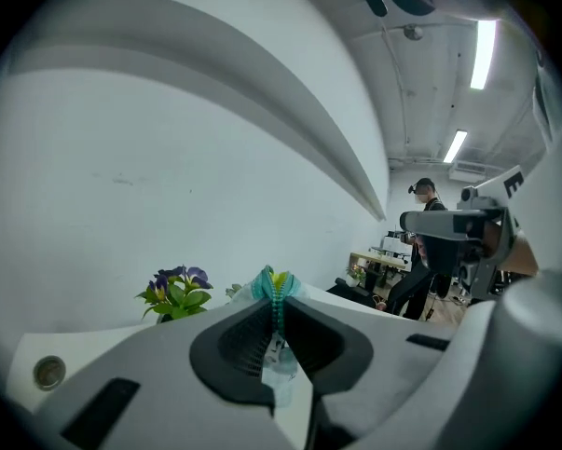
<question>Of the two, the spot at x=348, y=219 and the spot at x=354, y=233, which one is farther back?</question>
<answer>spot at x=354, y=233</answer>
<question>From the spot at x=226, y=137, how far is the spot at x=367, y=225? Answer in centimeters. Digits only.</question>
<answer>240.5</answer>
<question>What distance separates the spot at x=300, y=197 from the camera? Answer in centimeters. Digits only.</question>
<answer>69.8</answer>
